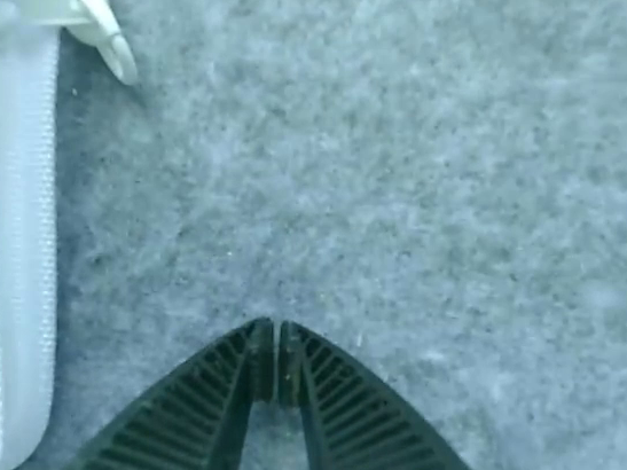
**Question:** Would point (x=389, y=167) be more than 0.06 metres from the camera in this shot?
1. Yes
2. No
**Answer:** 1

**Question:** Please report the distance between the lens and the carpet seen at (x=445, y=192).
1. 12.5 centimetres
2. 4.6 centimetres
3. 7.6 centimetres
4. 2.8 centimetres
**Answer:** 1

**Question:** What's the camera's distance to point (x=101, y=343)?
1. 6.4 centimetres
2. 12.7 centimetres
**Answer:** 2

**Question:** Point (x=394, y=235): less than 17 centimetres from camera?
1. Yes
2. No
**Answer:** 1

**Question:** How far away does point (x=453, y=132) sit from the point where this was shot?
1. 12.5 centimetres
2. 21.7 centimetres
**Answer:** 1

